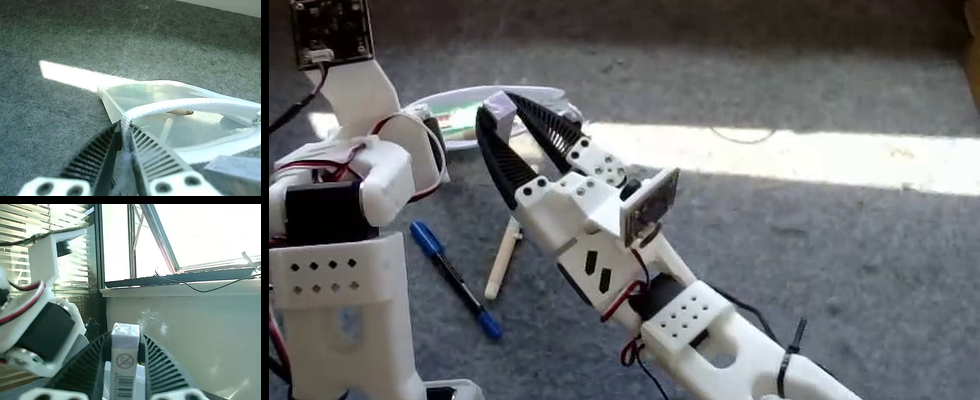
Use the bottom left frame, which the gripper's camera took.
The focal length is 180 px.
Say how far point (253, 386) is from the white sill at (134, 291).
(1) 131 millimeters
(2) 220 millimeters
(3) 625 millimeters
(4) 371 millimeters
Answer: (4) 371 millimeters
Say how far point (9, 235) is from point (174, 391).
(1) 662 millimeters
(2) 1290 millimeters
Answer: (1) 662 millimeters
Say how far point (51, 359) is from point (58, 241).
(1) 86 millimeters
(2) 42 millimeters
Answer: (1) 86 millimeters
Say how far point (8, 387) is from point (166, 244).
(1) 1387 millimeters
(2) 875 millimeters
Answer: (2) 875 millimeters
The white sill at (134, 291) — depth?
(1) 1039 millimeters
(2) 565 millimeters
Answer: (2) 565 millimeters
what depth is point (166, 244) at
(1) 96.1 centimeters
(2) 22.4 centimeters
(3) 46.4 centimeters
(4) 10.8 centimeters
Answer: (1) 96.1 centimeters
